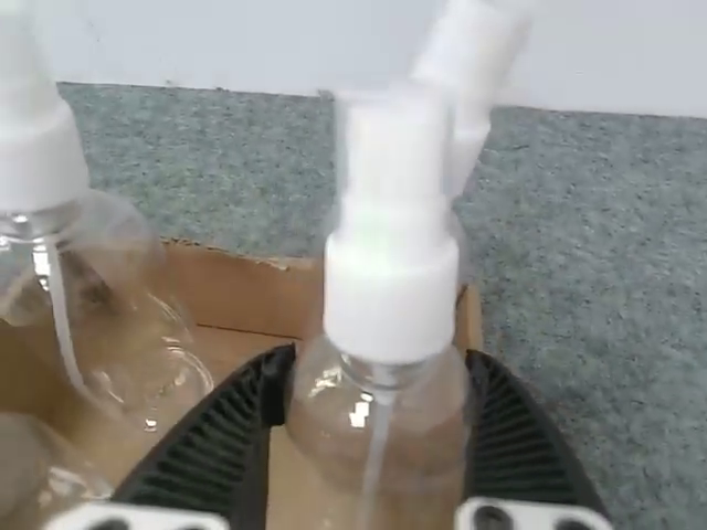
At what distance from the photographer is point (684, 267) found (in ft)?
0.946

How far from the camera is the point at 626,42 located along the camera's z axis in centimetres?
36.3

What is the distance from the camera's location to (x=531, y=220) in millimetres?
310

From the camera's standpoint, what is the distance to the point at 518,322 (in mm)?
264

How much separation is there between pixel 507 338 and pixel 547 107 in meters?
0.230

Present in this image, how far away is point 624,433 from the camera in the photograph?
0.748 feet

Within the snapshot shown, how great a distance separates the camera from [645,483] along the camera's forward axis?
0.703 ft

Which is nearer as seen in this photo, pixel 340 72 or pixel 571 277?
pixel 571 277

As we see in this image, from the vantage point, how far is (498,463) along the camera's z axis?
88mm

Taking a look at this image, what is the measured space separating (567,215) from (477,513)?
0.883ft

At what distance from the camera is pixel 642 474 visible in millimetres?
217

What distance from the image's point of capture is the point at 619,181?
333mm

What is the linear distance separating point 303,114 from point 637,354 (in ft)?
0.937

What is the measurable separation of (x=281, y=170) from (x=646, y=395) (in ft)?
0.849

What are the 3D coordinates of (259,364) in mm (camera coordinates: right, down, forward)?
(-24, 23, 115)

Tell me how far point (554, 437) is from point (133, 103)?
400mm

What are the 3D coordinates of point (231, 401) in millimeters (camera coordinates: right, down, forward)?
(-27, 28, 103)

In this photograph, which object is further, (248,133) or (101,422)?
(248,133)

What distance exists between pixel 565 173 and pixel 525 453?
0.283 m

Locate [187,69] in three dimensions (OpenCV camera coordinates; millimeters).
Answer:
(-140, -157, 398)
